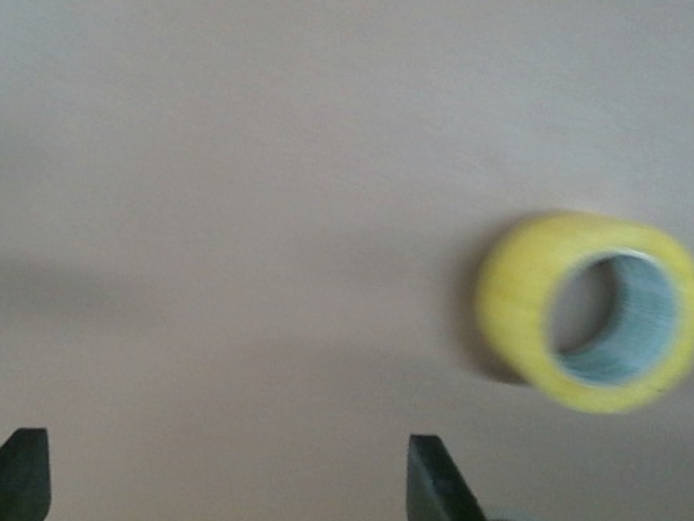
- Is the gap between the fingertips and the tape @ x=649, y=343 smaller than 10 centimetres? True or false?
- False.
